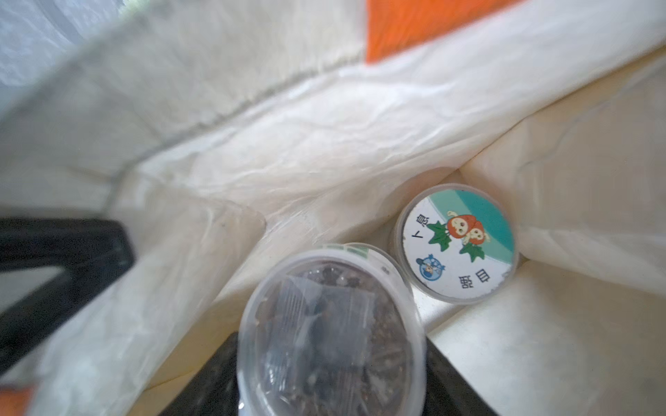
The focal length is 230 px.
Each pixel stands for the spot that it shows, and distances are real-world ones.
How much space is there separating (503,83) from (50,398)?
0.161m

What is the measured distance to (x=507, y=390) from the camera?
0.564ft

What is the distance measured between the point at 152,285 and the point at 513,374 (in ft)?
0.792

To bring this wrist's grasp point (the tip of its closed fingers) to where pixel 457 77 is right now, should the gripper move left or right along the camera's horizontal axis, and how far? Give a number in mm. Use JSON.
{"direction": "right", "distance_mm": 33}

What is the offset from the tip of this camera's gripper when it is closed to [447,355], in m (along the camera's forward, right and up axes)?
(0.109, 0.107, -0.069)

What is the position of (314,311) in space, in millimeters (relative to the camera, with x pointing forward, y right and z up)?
(90, -4, -36)

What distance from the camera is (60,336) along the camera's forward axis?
0.226ft

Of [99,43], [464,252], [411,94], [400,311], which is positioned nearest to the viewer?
[99,43]

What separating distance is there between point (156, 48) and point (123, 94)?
1.2 cm

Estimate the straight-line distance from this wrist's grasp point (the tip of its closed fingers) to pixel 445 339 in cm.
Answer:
17.1

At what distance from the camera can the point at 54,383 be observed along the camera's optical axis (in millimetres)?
72

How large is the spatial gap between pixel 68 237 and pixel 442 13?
3.90 inches

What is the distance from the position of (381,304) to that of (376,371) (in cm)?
2.0

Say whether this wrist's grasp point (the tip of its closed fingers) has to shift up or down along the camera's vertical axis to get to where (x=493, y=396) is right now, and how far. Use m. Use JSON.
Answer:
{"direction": "down", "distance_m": 0.080}

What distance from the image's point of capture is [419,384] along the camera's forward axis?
3.00 inches

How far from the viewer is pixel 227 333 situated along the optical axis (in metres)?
0.204

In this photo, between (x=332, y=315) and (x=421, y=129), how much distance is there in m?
0.070

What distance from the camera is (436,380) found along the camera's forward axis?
2.77 inches

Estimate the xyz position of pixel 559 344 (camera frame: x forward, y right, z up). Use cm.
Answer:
(16.5, 16.5, -8.8)

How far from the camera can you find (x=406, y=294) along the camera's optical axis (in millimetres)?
87

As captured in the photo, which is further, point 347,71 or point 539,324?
point 539,324

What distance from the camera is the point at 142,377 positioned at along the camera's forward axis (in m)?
0.101

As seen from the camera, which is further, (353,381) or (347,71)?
(353,381)

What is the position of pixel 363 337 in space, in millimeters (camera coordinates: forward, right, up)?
(84, 14, -43)

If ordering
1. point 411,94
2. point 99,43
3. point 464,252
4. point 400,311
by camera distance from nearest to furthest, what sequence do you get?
point 99,43, point 411,94, point 400,311, point 464,252

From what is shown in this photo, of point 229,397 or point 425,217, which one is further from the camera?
point 425,217

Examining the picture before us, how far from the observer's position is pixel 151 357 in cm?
10.2
